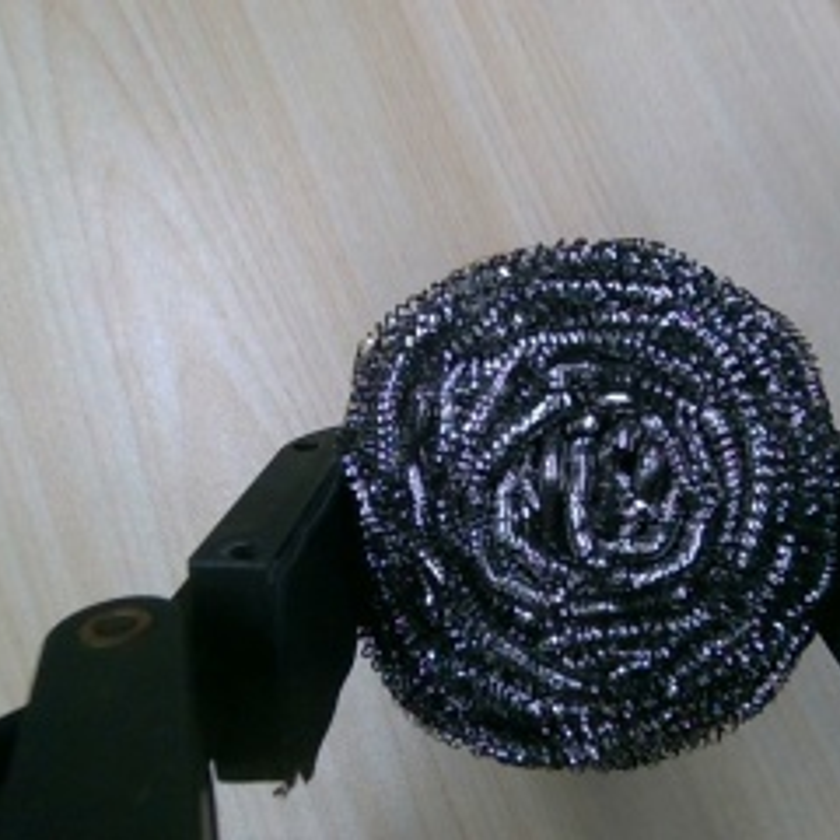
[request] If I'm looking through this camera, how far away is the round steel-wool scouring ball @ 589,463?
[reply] 7.9 centimetres
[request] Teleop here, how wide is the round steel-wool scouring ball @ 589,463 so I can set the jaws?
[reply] 5.2 centimetres
